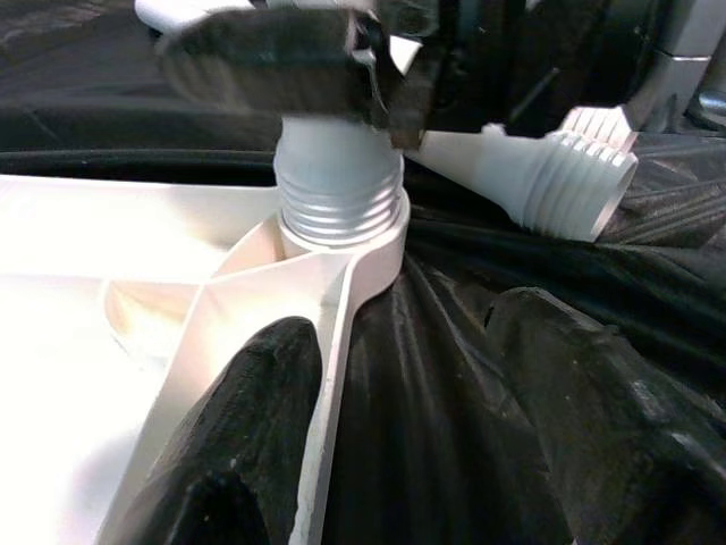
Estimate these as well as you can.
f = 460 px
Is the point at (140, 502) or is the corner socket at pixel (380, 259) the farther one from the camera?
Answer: The corner socket at pixel (380, 259)
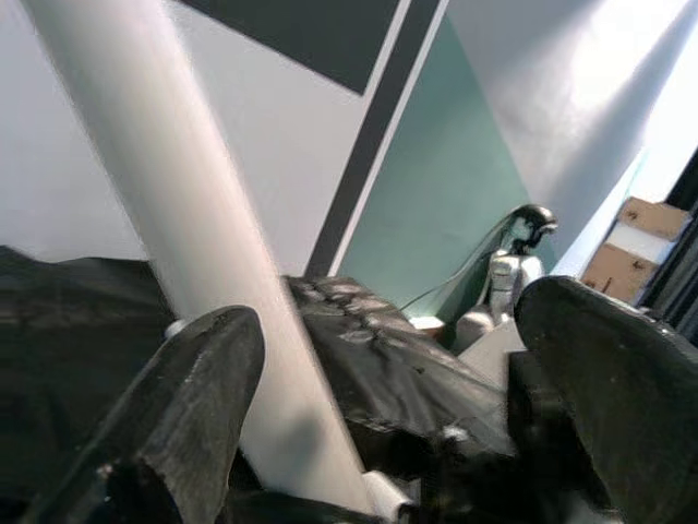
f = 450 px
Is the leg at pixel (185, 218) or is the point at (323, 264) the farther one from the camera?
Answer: The point at (323, 264)
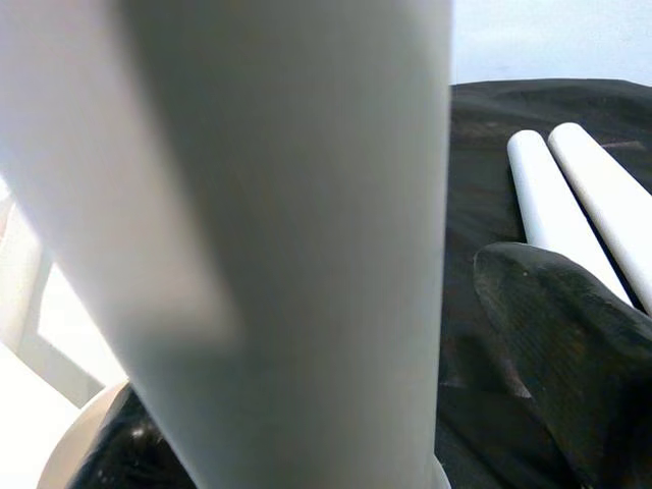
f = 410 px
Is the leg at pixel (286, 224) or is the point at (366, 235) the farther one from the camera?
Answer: The point at (366, 235)
